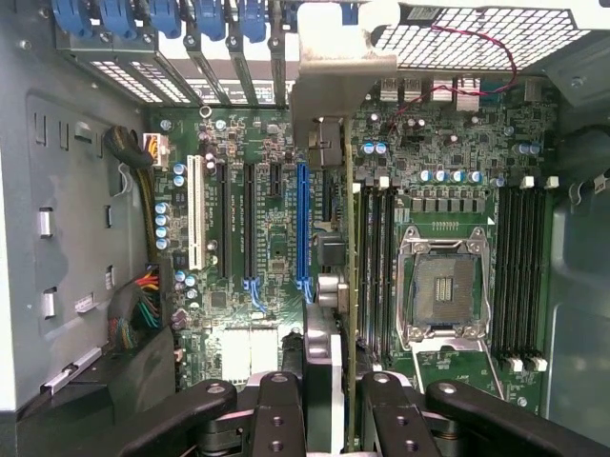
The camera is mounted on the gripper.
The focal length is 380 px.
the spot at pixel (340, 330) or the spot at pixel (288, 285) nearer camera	The spot at pixel (340, 330)
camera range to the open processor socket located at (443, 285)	30.5 cm
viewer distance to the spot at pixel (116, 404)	19.1 cm
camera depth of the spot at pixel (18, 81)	15.6 cm
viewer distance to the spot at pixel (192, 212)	27.9 cm
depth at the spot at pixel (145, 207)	28.7 cm
